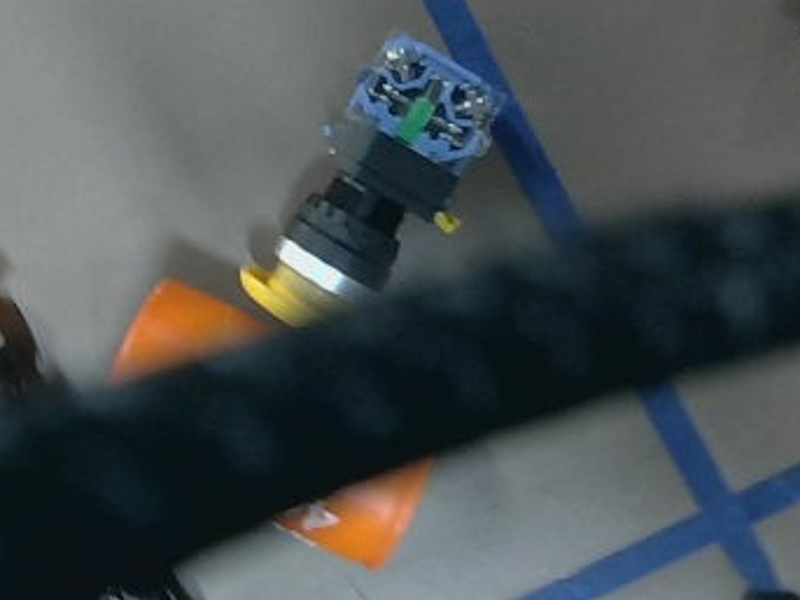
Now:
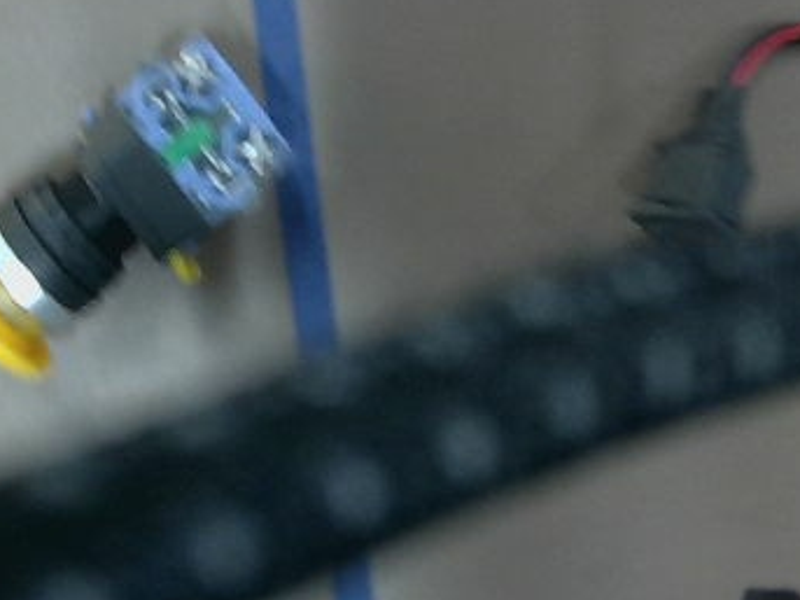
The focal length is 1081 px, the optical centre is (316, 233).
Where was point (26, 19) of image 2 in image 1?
[248, 78]
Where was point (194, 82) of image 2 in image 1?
[403, 69]
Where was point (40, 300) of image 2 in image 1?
[348, 284]
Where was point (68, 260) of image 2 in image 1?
[358, 245]
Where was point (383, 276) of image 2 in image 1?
[609, 169]
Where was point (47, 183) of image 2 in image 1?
[315, 196]
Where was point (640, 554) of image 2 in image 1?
out of view
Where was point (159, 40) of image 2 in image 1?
[362, 50]
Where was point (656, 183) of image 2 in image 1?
out of view
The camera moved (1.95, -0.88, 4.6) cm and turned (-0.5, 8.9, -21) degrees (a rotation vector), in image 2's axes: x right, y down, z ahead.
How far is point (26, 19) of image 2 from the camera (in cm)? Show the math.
Match in image 1: (248, 78)
Lens distortion: small
Without the rotation = (248, 78) rotated by (0.5, -8.9, 21) degrees = (144, 21)
Shift in x = 144 − 26 = 118 px
Pixels from centre = 144 − 316 = -172 px
Depth = (focal length × move right − pixels from centre × move ahead) / shift = (1081 × 1.95 − (-172) × 4.6) / 118 = (2107.95 − (-791.2)) / 118 = 2899.15 / 118 = 24.6 cm
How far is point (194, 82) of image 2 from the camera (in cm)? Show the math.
Match in image 1: (403, 69)
Lens distortion: small
Without the rotation = (403, 69) rotated by (0.5, -8.9, 21) degrees = (293, 72)
Shift in x = 293 − 194 = 99 px
Pixels from centre = 293 − 316 = -23 px
Depth = (focal length × move right − pixels from centre × move ahead) / shift = (1081 × 1.95 − (-23) × 4.6) / 99 = (2107.95 − (-105.8)) / 99 = 2213.75 / 99 = 22.4 cm
